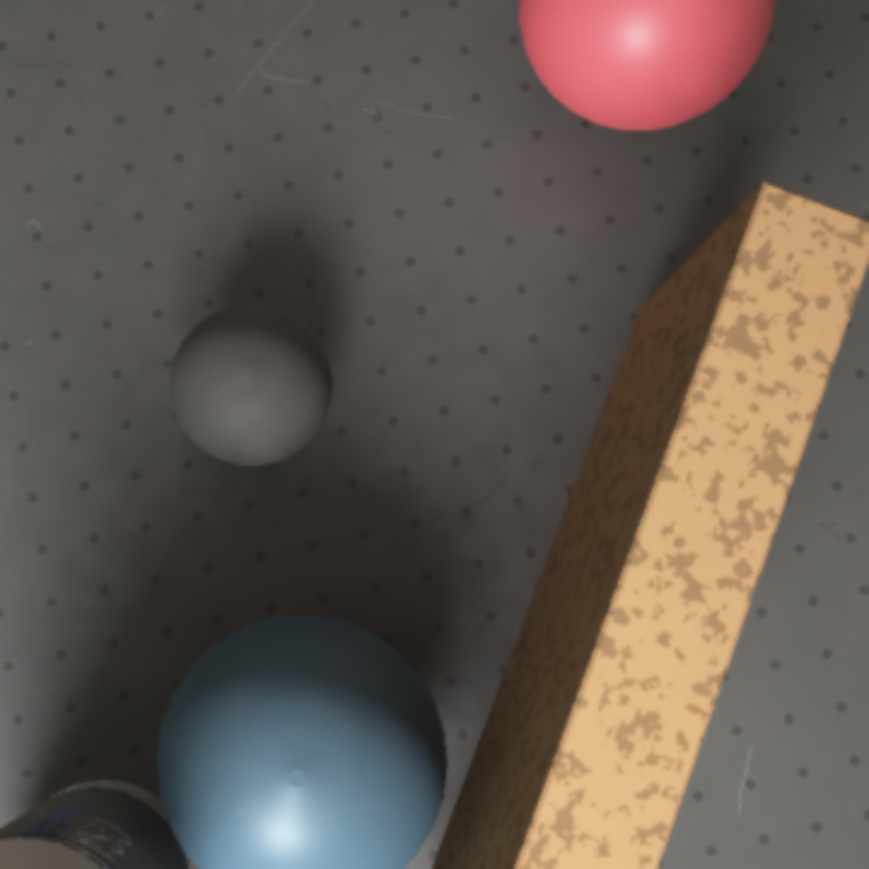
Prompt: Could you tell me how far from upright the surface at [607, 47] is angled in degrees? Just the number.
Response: 38

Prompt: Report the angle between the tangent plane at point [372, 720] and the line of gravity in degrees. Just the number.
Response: 54

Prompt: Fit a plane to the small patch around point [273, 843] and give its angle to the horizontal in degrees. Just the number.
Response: 25

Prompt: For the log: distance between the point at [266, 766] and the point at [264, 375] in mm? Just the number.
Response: 95

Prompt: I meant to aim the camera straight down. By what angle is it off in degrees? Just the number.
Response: 9

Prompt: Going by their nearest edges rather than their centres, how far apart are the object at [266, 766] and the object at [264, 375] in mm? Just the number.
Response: 40

